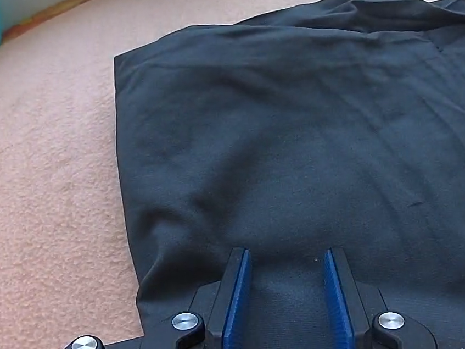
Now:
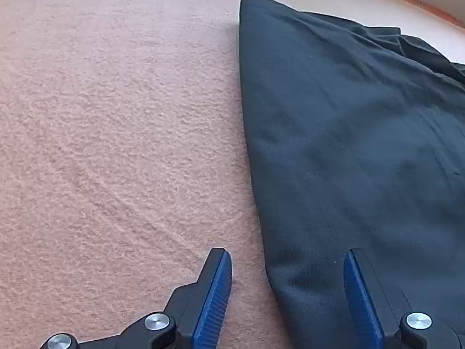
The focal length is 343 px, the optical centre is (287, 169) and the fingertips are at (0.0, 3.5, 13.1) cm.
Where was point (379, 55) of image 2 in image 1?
[321, 40]
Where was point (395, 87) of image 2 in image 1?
[337, 75]
